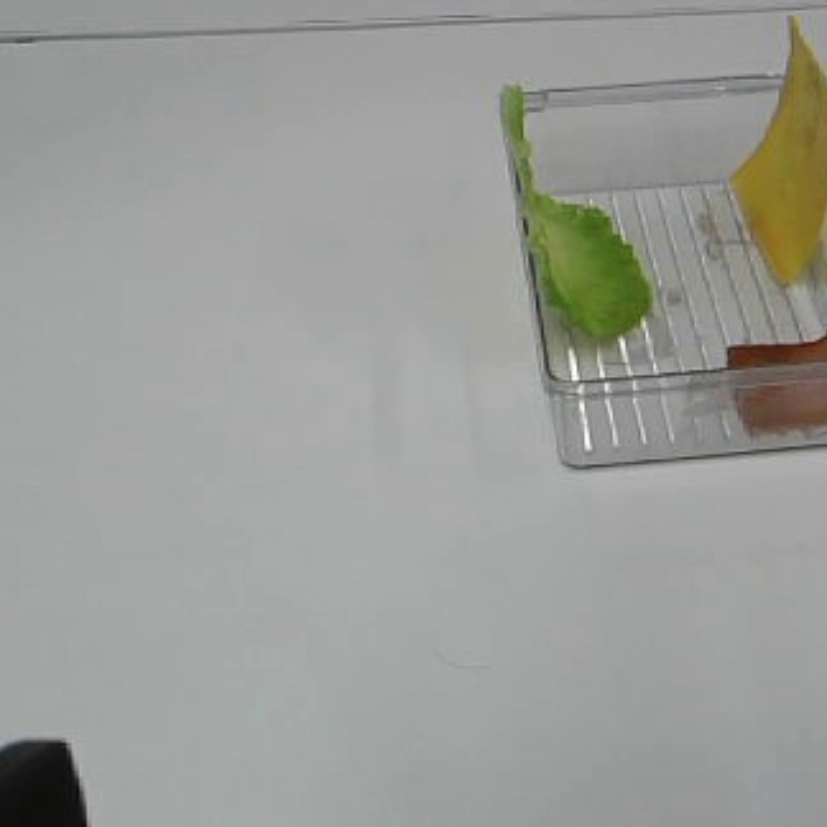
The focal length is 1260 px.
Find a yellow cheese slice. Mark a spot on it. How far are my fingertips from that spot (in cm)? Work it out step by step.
Where the fingertips would meet: pixel (586, 821), depth ≈ 12.1 cm
Yellow cheese slice: pixel (782, 187), depth ≈ 55.3 cm
Forward = object depth − fingertip depth = 55.3 − 12.1 = 43.2 cm
Right of the fingertips ≈ 8.6 cm
Down from the fingertips ≈ -16.4 cm
Distance = √(forward² + right² + down²) = √(43.2² + 8.6² + (-16.4)²) = 47.0 cm
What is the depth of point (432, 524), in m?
0.460
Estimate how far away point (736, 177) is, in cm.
59.1
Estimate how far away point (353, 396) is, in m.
0.502
